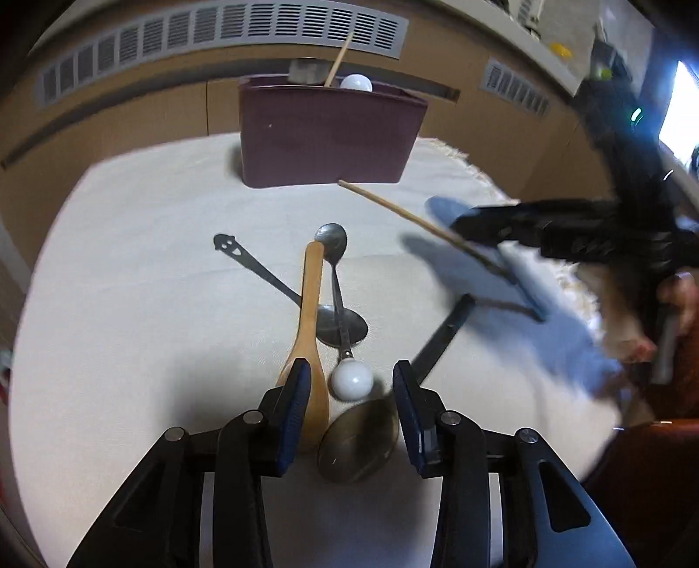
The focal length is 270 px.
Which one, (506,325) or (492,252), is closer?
(506,325)

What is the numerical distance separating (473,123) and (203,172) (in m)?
0.522

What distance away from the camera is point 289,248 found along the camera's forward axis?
197mm

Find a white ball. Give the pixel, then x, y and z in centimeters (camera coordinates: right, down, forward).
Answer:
[351, 379], at (0.1, 4.8, 13.0)

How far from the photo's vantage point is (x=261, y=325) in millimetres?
154

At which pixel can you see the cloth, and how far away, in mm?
[130,271], 156 mm

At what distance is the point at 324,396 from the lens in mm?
129

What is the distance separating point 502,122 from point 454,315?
0.568 metres

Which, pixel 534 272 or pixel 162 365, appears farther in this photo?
pixel 534 272

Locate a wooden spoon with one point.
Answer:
(310, 332)

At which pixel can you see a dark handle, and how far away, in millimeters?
(443, 334), 172 millimeters

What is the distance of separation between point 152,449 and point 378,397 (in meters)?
0.114

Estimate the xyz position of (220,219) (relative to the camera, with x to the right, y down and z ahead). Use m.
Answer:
(-0.109, -0.056, 0.206)

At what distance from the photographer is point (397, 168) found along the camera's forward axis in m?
0.280

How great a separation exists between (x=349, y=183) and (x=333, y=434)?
24.2cm

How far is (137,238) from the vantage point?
0.177 meters

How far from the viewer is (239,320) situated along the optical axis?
153mm

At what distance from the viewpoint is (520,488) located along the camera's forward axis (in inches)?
1.73

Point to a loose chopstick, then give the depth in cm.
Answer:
[411,216], 24.9 cm

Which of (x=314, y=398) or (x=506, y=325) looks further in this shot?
(x=506, y=325)

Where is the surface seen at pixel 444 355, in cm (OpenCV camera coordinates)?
(6.2, 4.6, 16.2)

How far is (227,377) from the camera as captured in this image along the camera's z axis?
0.425ft

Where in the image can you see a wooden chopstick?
[338,60]
